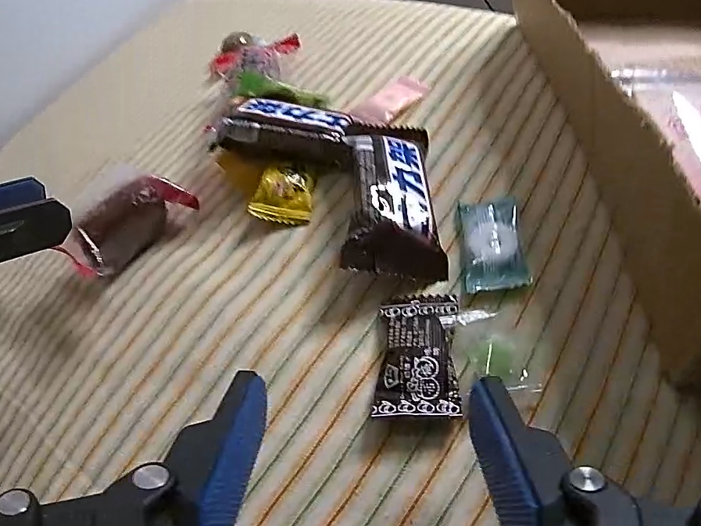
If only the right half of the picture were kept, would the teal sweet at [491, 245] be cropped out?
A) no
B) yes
A) no
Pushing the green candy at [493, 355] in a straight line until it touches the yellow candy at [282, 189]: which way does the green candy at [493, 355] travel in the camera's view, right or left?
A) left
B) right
A) left
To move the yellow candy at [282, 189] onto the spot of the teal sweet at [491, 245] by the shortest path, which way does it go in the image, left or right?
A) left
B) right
B) right
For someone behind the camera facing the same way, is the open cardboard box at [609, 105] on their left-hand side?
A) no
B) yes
A) no
